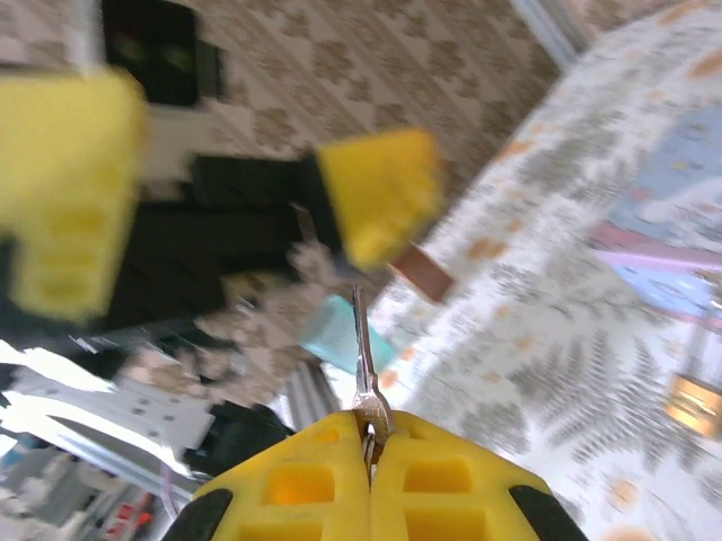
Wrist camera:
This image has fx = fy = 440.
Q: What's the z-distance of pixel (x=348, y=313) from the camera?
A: approximately 54.2 centimeters
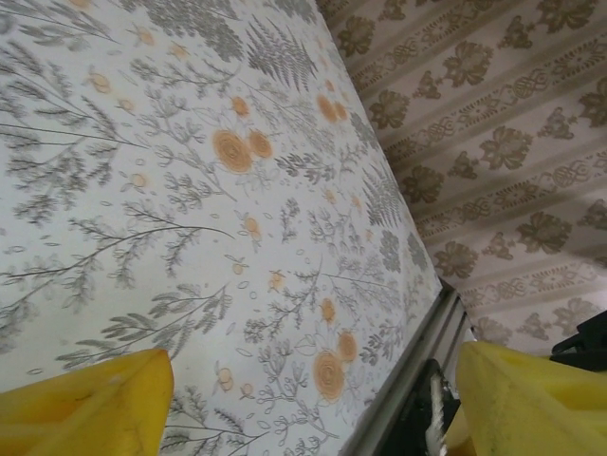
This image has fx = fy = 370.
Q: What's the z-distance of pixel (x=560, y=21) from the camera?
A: approximately 49.2 centimeters
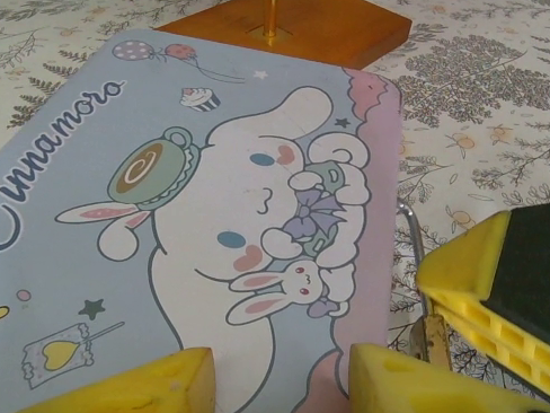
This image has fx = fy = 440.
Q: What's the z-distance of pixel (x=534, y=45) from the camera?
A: approximately 37.5 centimeters
